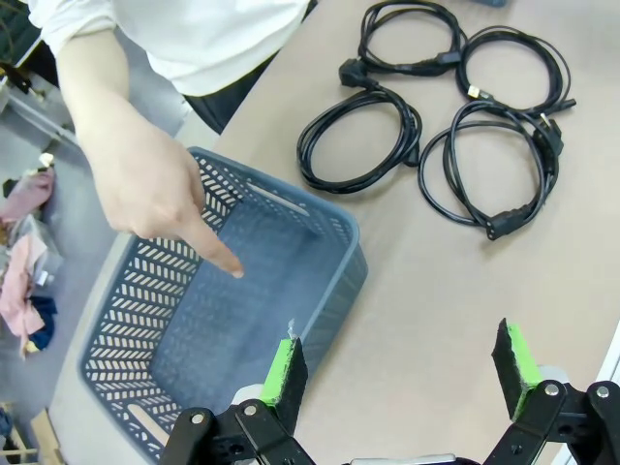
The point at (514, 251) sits 34 cm from the camera.
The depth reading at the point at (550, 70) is 38 cm.
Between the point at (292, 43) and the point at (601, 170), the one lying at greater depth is the point at (292, 43).
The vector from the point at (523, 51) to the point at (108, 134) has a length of 55 cm.
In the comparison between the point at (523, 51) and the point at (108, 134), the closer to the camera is the point at (108, 134).
